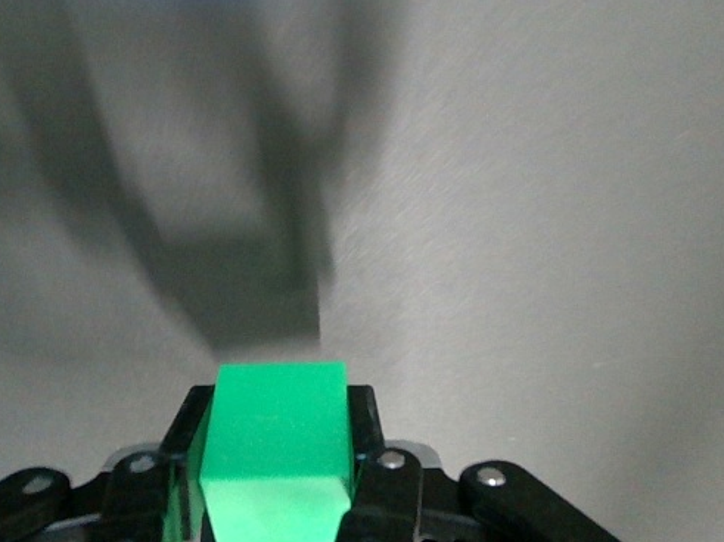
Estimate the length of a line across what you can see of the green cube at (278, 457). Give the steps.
Real size: about 3.3 cm
Endpoints: (202, 457), (351, 457)
Size in pixels = 351 - 202 = 149 px
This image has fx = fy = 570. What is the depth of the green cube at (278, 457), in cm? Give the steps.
Distance from the camera = focal length * real size / size in pixels = 570 * 3.3 / 149 = 12.6 cm
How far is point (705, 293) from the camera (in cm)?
18.1
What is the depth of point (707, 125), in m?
0.144
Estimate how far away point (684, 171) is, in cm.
15.2
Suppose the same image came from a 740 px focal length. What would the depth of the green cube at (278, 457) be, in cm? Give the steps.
Distance from the camera = focal length * real size / size in pixels = 740 * 3.3 / 149 = 16.4 cm
